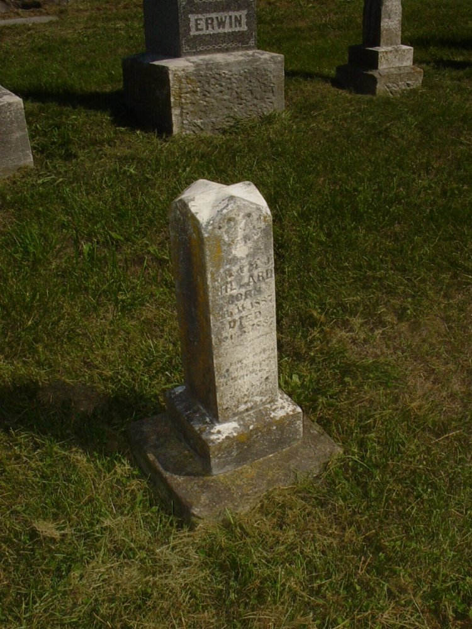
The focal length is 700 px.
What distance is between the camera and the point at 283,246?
4.47 metres

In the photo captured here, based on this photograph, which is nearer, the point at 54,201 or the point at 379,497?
the point at 379,497

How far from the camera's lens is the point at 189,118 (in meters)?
6.08

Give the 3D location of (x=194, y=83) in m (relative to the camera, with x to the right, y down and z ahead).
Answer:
(-0.36, -1.97, 5.98)

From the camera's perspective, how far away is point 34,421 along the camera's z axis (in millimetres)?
3219

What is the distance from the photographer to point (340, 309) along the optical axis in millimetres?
3938

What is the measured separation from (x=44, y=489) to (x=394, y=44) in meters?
6.82

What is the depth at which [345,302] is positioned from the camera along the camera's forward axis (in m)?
3.96

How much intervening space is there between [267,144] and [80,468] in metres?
3.68

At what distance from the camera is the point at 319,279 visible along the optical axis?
13.6 feet

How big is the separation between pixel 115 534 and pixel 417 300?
2179mm

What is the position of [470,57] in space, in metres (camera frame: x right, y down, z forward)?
(3.03, -3.32, 9.05)

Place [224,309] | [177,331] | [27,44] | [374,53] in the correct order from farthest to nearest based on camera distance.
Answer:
[27,44] > [374,53] > [177,331] > [224,309]

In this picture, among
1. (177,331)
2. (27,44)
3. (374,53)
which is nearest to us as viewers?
(177,331)

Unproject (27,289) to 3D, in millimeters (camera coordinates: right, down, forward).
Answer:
(-1188, -145, 3994)

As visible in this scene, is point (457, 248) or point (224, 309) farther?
point (457, 248)

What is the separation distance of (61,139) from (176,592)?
441cm

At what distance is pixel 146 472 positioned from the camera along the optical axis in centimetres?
300

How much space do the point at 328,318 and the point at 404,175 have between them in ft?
6.01

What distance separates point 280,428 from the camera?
293cm

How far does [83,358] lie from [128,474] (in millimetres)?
873

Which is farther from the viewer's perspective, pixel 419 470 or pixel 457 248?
pixel 457 248

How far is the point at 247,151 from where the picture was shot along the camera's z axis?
18.6 ft
